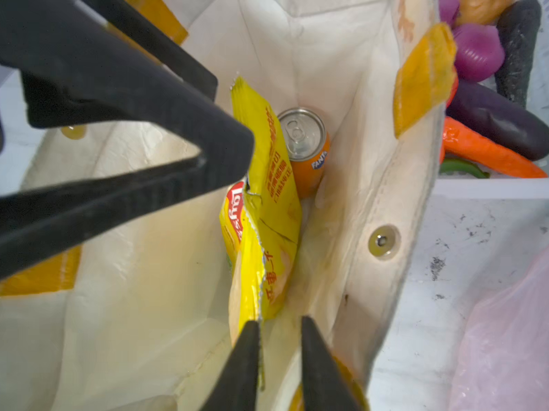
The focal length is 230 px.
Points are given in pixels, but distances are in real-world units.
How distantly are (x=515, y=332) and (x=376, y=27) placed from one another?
0.35 m

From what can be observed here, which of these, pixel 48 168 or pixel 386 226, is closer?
pixel 386 226

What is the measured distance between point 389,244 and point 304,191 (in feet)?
0.54

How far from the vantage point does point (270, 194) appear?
0.15m

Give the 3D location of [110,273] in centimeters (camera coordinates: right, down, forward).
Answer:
(-11.0, 4.3, 15.7)

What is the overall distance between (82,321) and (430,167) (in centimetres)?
20.2

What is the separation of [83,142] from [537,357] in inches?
18.76

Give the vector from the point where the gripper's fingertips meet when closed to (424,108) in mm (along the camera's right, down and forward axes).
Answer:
(72, -91, 13)

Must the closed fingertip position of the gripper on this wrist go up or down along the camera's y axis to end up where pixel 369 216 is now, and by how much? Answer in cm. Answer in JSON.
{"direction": "up", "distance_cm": 4.3}

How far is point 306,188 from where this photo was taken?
0.830ft

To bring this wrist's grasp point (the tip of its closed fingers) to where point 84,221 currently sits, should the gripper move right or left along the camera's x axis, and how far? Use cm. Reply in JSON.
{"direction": "left", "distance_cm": 4.2}

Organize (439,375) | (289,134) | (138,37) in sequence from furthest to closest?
(439,375)
(289,134)
(138,37)

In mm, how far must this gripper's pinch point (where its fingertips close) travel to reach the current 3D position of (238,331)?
28

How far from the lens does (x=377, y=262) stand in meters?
0.10

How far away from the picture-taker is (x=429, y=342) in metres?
0.27

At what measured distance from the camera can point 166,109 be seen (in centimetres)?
4.8

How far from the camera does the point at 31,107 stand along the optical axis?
0.314ft

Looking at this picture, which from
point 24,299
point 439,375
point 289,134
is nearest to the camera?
point 24,299

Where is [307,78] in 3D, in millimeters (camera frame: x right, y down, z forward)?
(29, -104, 199)

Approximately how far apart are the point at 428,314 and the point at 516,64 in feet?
1.03

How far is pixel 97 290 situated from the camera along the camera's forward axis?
14.9 centimetres

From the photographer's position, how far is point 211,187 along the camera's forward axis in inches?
2.57

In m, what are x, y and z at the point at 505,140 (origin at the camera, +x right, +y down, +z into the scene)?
(0.275, -0.072, 0.270)

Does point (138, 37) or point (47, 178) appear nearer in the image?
point (138, 37)

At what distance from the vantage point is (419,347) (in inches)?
10.76

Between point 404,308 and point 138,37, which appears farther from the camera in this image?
point 404,308

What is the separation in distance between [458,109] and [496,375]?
29.5 centimetres
